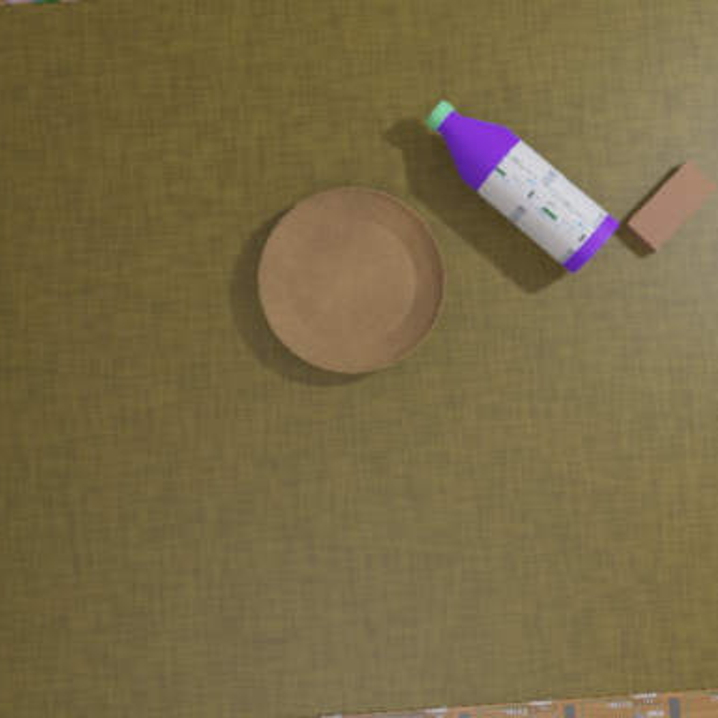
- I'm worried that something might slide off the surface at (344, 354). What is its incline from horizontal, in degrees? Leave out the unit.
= 29
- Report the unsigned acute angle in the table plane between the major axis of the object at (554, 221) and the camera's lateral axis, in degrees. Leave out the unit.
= 41
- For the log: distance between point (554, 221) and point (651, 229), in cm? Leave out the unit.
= 12
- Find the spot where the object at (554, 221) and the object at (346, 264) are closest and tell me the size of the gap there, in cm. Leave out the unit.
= 6
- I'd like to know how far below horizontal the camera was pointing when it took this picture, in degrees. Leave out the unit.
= 85
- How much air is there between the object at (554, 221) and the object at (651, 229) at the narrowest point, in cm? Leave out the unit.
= 2
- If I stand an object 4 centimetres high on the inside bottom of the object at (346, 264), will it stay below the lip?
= No
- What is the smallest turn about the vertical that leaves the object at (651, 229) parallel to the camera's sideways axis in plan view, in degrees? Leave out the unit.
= 46
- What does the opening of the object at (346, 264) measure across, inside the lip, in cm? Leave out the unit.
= 19
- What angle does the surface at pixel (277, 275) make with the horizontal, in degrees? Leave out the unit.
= 30
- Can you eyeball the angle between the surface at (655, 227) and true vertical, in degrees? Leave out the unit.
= 90
